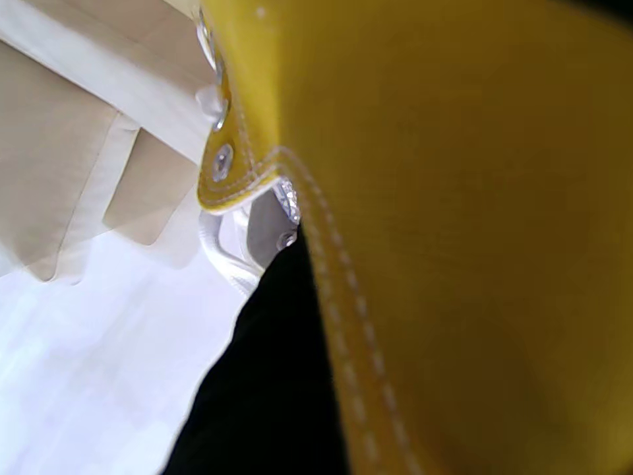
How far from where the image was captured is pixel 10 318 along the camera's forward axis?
1.746 feet

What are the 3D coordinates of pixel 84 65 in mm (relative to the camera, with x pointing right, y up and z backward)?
(-293, 219, -498)

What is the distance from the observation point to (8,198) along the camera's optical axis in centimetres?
49.7

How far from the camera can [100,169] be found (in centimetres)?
50.6

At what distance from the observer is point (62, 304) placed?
529mm

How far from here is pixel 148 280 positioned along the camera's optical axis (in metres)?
0.515

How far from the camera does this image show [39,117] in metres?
0.504

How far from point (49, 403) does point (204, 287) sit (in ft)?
0.887

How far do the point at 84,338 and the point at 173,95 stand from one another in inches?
13.67

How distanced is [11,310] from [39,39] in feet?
1.170

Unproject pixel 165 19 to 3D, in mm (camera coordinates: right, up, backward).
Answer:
(-186, 272, -477)

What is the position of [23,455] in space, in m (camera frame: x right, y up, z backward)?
(-0.404, -0.303, -0.540)

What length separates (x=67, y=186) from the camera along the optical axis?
50.7 centimetres

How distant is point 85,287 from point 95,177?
0.490ft

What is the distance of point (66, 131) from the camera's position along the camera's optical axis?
19.87 inches

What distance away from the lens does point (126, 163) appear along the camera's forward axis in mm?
508

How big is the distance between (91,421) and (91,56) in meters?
0.485

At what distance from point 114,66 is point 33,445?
52.6 cm
